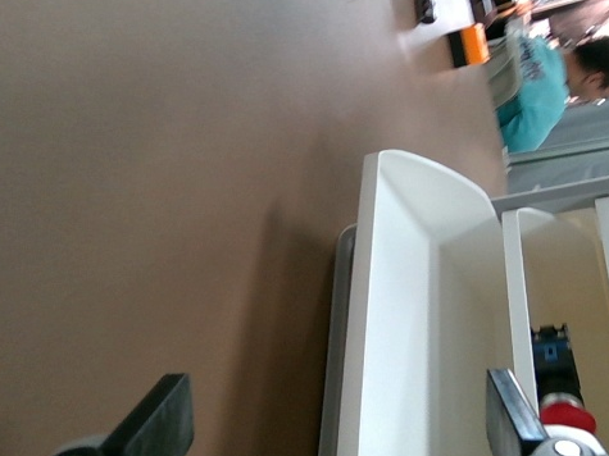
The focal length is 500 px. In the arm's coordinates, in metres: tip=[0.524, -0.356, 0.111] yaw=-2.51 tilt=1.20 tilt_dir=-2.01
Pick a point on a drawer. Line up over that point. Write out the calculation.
Drawer: pixel (400, 317)
Spot straight below the gripper: (87, 385)
Gap right in the image ~ 0.168 m
Gap up in the image ~ 0.042 m
Image right, in the arm's axes = (cos(yaw), sin(yaw)) = (cos(-2.51), sin(-2.51)) = (-0.807, -0.590)
Image up, in the arm's axes = (-sin(yaw), cos(yaw)) = (0.590, -0.807)
Move = gap right * image right + gap up * image up = 0.168 * (-0.807, -0.590) + 0.042 * (0.590, -0.807) = (-0.111, -0.133) m
Target = tip + move = (0.524, -0.356) + (-0.111, -0.133) = (0.413, -0.489) m
Length of the move = sqrt((-0.111)**2 + (-0.133)**2) = 0.173 m
Lined up before the move (within 0.02 m)? 0.173 >= 0.02, so no
